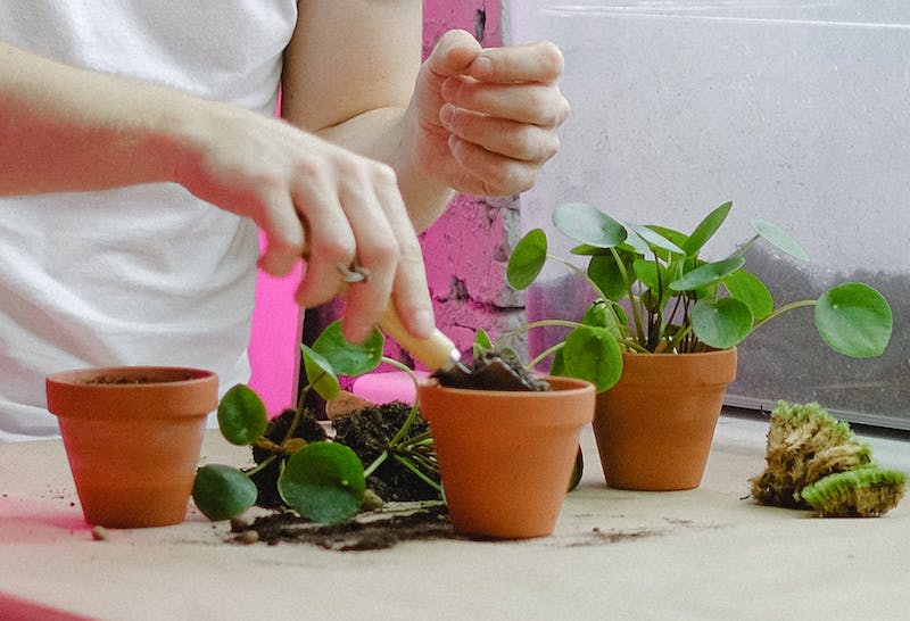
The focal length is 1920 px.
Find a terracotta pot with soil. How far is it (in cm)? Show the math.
Pixel: (507, 453)
Edges: (457, 530), (557, 378)
Size in pixels = √((557 - 457)² + (530 - 378)²) = 182 px
Physical size ≈ 11.8 cm
Distance = focal length · physical size / size in pixels = 1920 · 11.8 / 182 = 124.5 cm
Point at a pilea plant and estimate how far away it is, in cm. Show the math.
Pixel: (684, 291)
Edges: (510, 267), (892, 319)
Size in pixels = √((892 - 510)² + (319 - 267)²) = 386 px
Physical size ≈ 28.9 cm
Distance = focal length · physical size / size in pixels = 1920 · 28.9 / 386 = 143.8 cm
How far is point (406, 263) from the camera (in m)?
1.205
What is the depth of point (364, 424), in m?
1.380
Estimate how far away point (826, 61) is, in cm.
198.0
